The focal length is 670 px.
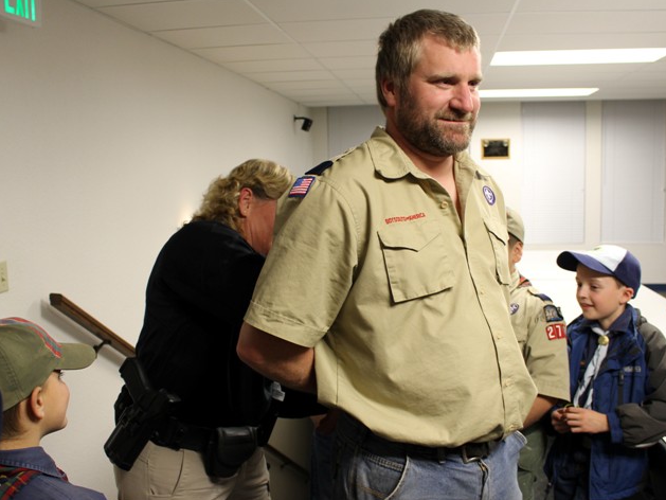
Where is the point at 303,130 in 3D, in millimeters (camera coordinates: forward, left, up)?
(8074, 358, 1440)

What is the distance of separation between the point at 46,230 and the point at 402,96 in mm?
1968

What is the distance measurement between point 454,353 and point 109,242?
2512 mm

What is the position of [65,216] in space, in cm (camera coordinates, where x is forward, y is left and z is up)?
(287, 115, 14)

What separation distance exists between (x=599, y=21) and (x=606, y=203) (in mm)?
5223

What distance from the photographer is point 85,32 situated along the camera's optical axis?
3080mm

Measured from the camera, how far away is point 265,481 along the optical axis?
1949mm

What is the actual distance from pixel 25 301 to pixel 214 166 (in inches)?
95.7

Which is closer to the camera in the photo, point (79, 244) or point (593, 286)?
point (593, 286)

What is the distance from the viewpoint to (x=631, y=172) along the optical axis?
27.7 ft

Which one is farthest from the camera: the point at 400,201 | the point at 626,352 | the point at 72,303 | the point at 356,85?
the point at 356,85

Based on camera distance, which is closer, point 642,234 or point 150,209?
point 150,209

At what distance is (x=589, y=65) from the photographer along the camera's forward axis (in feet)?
17.6

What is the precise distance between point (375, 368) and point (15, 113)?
2.02 meters

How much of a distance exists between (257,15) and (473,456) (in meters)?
2.81

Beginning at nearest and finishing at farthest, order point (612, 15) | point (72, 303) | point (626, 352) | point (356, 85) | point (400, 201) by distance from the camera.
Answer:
point (400, 201), point (626, 352), point (72, 303), point (612, 15), point (356, 85)

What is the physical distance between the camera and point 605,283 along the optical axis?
2.06 metres

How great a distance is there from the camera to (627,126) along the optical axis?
8397mm

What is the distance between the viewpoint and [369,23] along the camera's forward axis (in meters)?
3.67

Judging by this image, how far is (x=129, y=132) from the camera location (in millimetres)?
3533

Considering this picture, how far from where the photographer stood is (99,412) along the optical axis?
310cm

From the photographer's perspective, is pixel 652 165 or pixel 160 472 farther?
pixel 652 165

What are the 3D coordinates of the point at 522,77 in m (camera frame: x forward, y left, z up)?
(6.05, -1.72, 1.56)
